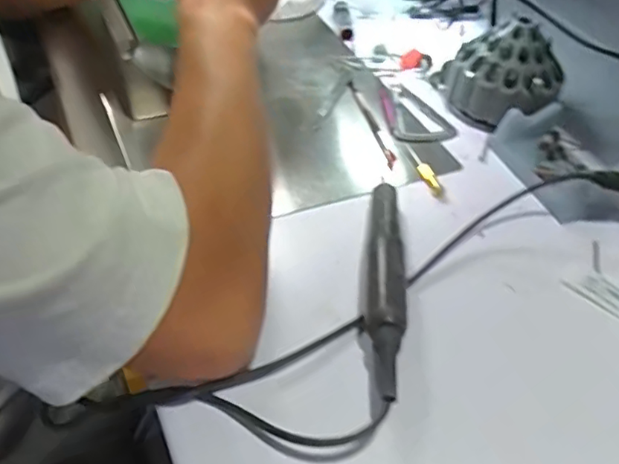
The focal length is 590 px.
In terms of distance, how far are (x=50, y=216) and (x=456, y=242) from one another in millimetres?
284

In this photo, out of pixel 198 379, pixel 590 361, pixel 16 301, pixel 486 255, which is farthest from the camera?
pixel 486 255

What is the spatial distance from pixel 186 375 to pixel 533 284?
252mm

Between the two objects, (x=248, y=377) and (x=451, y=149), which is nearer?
(x=248, y=377)

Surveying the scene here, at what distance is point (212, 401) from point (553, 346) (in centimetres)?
22.7

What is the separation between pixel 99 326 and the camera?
284 millimetres

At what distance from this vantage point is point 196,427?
331mm

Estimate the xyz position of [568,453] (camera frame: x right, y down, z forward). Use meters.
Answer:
(0.153, 0.131, 0.349)

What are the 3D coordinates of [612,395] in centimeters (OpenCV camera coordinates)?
(19.1, 10.3, 37.3)

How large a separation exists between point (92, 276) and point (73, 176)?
0.177ft

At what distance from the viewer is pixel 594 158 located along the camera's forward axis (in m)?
0.552

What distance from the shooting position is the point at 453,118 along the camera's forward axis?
0.560m

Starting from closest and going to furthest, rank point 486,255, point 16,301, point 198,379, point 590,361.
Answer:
point 16,301 < point 198,379 < point 590,361 < point 486,255

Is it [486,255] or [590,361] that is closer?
[590,361]

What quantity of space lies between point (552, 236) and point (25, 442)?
493 millimetres

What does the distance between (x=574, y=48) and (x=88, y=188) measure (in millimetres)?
595

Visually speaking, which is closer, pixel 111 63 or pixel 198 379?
pixel 198 379

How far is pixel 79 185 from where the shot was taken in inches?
11.45

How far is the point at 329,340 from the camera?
374 millimetres

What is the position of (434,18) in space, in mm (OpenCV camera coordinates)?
(144, -246, 683)

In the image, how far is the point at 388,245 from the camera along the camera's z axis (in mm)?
401

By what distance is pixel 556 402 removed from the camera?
374 mm

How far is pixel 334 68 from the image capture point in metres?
0.587
